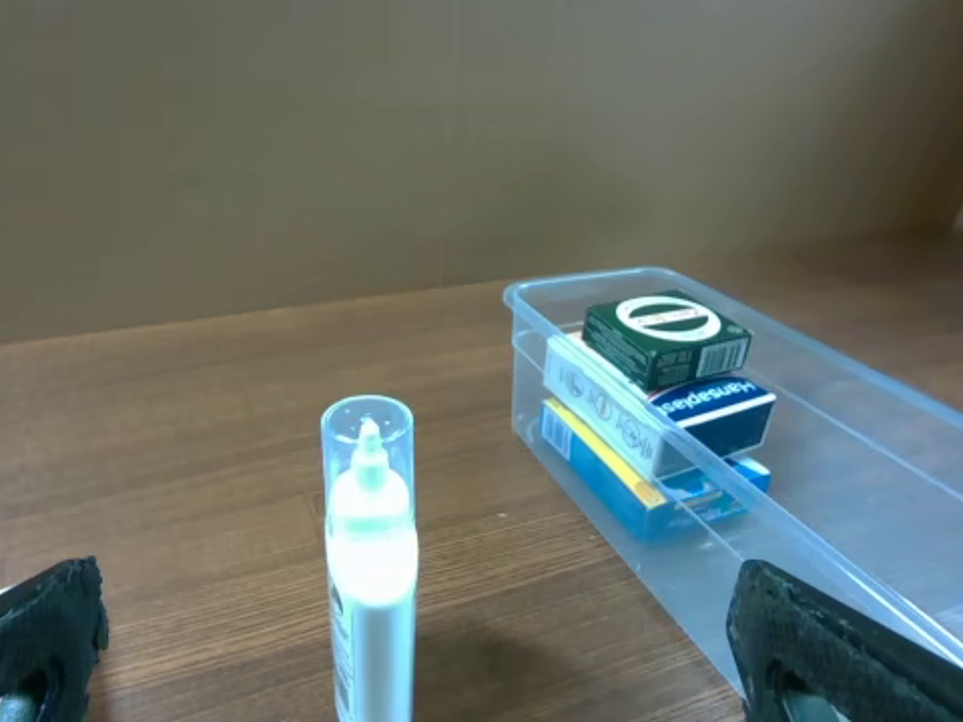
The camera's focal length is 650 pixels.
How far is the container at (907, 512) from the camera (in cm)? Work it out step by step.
Physical size: about 16.3 cm
Edges: (704, 651), (851, 360)
Size in pixels = sqrt((851 - 704)^2 + (651 - 360)^2) = 326 px
Distance from the camera = focal length * physical size / size in pixels = 650 * 16.3 / 326 = 32.5 cm
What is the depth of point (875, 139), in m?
0.788
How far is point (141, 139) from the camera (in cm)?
51.6
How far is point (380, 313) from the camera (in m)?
0.615
